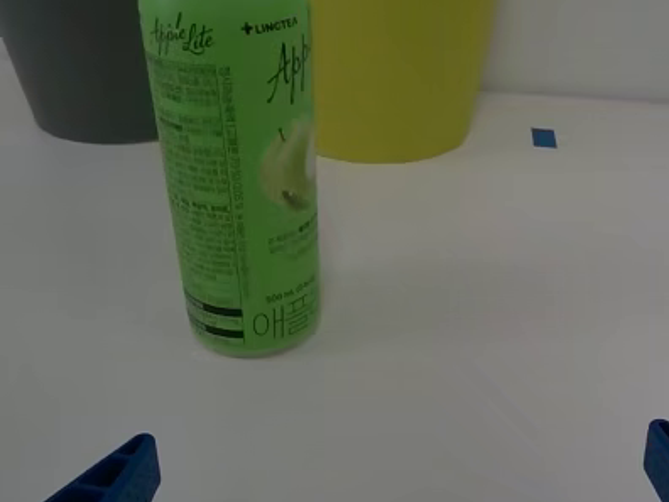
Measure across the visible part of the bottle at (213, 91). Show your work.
True span ≈ 5.8 cm
Endpoints: (153, 99), (311, 79)
Apparent span = √((311 - 153)² + (99 - 79)²) = 159 px
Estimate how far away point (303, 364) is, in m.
0.30
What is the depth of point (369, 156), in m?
0.48
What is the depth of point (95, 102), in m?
0.47
